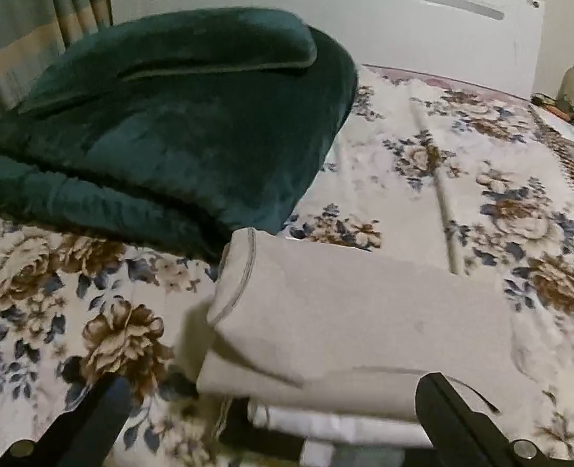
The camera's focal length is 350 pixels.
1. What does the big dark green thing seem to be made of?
It seems to be made of a soft, plush fabric.
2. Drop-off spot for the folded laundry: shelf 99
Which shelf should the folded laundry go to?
Shelf 99
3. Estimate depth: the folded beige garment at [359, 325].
284 mm
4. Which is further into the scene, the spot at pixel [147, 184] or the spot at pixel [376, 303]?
the spot at pixel [147, 184]
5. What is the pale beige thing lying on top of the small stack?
A folded piece of cloth
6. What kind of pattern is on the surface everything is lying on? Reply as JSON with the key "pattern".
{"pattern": "floral"}
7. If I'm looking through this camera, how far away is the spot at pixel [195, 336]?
428 mm
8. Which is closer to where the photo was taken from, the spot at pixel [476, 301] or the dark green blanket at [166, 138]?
the spot at pixel [476, 301]
